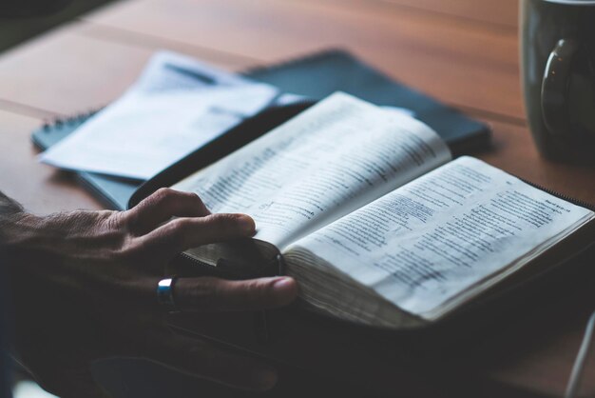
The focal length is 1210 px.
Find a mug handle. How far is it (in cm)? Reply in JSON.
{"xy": [557, 87], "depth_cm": 82.7}
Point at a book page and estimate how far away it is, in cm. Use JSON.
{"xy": [445, 234], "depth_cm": 73.4}
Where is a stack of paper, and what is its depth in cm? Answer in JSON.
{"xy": [162, 119], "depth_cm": 96.4}
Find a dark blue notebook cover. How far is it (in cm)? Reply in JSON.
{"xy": [314, 88], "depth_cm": 100.5}
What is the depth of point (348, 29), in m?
1.14
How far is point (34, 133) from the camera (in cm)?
95.4
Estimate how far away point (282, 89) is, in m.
1.01
